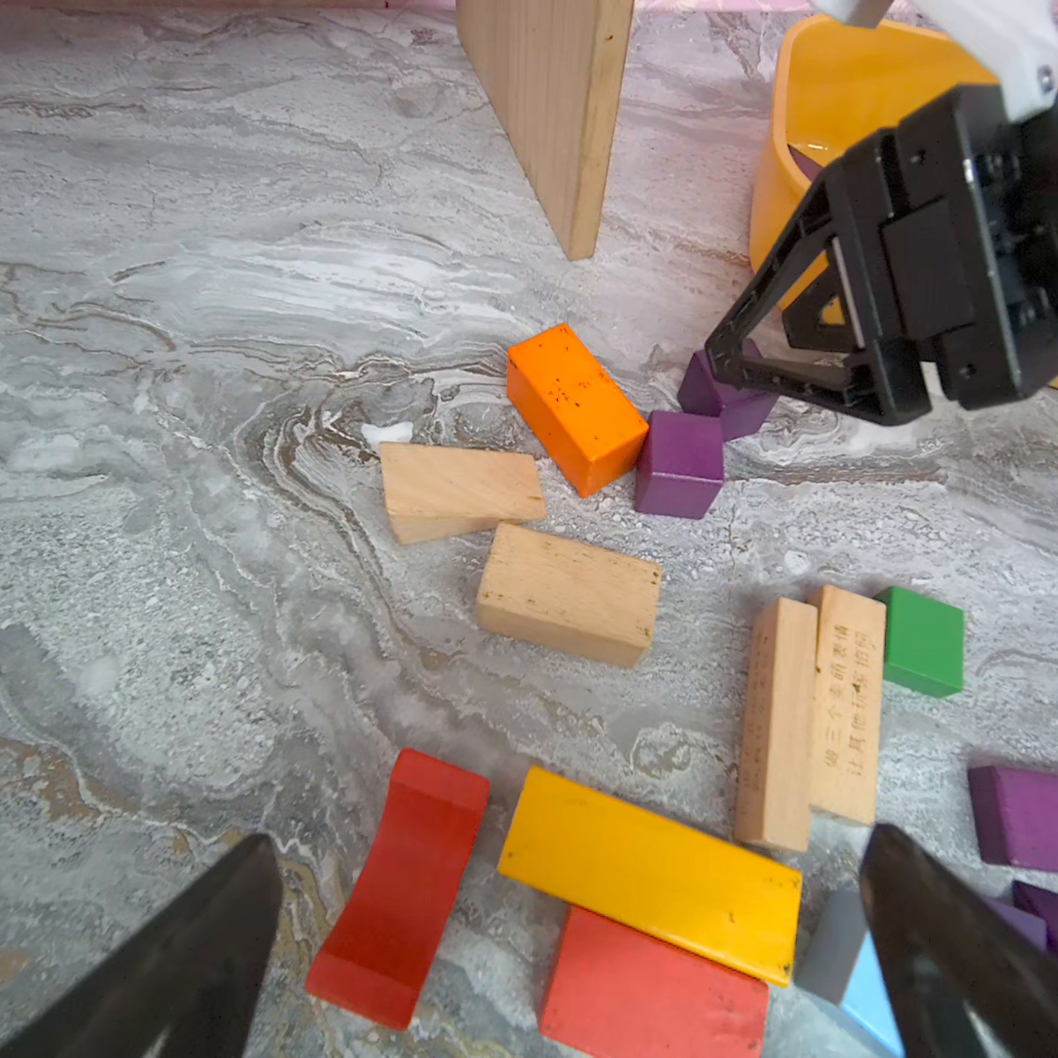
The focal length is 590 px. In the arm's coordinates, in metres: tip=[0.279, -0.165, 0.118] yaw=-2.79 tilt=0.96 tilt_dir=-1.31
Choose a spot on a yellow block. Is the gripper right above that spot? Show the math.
Yellow block: pixel (648, 875)
Where the gripper would land: (532, 855)
Error right in the picture: about 0.035 m
Error up in the picture: about -0.005 m
Picture right, in the arm's axes = (cos(yaw), sin(yaw)) = (cos(-2.79), sin(-2.79)) = (-0.939, -0.344)
Picture up, in the arm's axes = (-sin(yaw), cos(yaw)) = (0.344, -0.939)
Move = error right * picture right + error up * picture up = 0.035 * (-0.939, -0.344) + (-0.005) * (0.344, -0.939) = (-0.035, -0.007) m
Goal = tip + move = (0.279, -0.165) + (-0.035, -0.007) = (0.244, -0.172) m
Length of the move = sqrt((-0.035)^2 + (-0.007)^2) = 0.036 m
Lined up (within 0.02 m)? 0.036 >= 0.02, so no
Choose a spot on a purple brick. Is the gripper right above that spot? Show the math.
Purple brick: pixel (745, 412)
Where the gripper would land: (532, 855)
Error right in the picture: about 0.083 m
Error up in the picture: about 0.154 m
Picture right, in the arm's axes = (cos(yaw), sin(yaw)) = (cos(-2.79), sin(-2.79)) = (-0.939, -0.344)
Picture up, in the arm's axes = (-sin(yaw), cos(yaw)) = (0.344, -0.939)
Move = error right * picture right + error up * picture up = 0.083 * (-0.939, -0.344) + 0.154 * (0.344, -0.939) = (-0.025, -0.173) m
Goal = tip + move = (0.279, -0.165) + (-0.025, -0.173) = (0.254, -0.338) m
Length of the move = sqrt((-0.025)^2 + (-0.173)^2) = 0.175 m
Lined up (within 0.02 m)? 0.175 >= 0.02, so no
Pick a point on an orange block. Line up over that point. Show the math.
Orange block: pixel (577, 407)
Where the gripper would land: (532, 855)
Error right in the picture: about 0.012 m
Error up in the picture: about 0.145 m
Picture right, in the arm's axes = (cos(yaw), sin(yaw)) = (cos(-2.79), sin(-2.79)) = (-0.939, -0.344)
Picture up, in the arm's axes = (-sin(yaw), cos(yaw)) = (0.344, -0.939)
Move = error right * picture right + error up * picture up = 0.012 * (-0.939, -0.344) + 0.145 * (0.344, -0.939) = (0.039, -0.140) m
Goal = tip + move = (0.279, -0.165) + (0.039, -0.140) = (0.318, -0.305) m
Length of the move = sqrt(0.039^2 + (-0.140)^2) = 0.145 m
Lined up before the move (within 0.02 m)? 0.145 >= 0.02, so no
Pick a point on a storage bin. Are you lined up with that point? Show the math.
Storage bin: pixel (824, 90)
Where the gripper would land: (532, 855)
Error right in the picture: about 0.151 m
Error up in the picture: about 0.356 m
Picture right, in the arm's axes = (cos(yaw), sin(yaw)) = (cos(-2.79), sin(-2.79)) = (-0.939, -0.344)
Picture up, in the arm's axes = (-sin(yaw), cos(yaw)) = (0.344, -0.939)
Move = error right * picture right + error up * picture up = 0.151 * (-0.939, -0.344) + 0.356 * (0.344, -0.939) = (-0.019, -0.386) m
Goal = tip + move = (0.279, -0.165) + (-0.019, -0.386) = (0.260, -0.551) m
Length of the move = sqrt((-0.019)^2 + (-0.386)^2) = 0.386 m
Lined up (within 0.02 m)? 0.386 >= 0.02, so no
